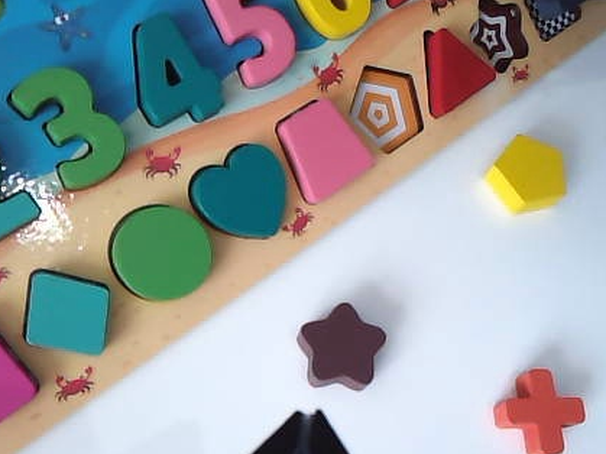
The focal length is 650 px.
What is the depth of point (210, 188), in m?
0.253
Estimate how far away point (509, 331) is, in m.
0.283
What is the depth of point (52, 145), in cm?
23.4
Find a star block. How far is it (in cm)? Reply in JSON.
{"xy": [339, 343], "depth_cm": 25.9}
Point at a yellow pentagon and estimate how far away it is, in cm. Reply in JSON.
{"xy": [525, 177], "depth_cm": 28.5}
